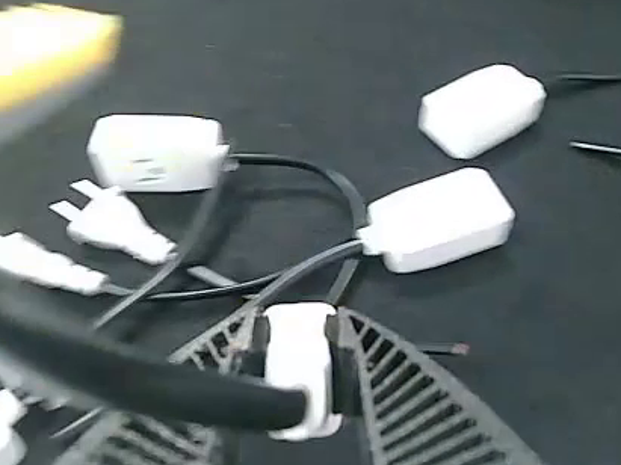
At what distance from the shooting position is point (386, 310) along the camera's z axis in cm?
25.8

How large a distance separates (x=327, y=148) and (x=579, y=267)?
0.116 meters

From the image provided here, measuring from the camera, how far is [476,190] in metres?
0.261

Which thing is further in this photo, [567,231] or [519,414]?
[567,231]

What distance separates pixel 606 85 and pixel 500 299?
0.421 feet

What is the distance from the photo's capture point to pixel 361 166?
29.5 centimetres

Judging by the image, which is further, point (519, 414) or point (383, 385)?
point (519, 414)

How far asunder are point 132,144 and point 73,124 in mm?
50

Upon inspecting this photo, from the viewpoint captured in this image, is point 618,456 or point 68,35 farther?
point 618,456

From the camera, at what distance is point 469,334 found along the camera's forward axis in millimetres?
251

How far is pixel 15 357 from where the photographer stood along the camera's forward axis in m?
0.070

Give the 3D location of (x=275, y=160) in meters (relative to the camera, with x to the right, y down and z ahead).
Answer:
(-0.015, -0.031, 0.296)

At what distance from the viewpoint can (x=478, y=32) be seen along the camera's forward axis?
33.7cm

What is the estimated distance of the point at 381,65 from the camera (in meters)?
0.328

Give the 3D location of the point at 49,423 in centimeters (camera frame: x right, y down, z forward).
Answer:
(-8.9, 6.5, 24.1)

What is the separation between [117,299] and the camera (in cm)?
26.5

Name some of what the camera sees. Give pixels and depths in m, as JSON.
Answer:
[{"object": "white plug", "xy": [301, 379], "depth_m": 0.115}]

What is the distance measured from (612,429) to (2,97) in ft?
0.699
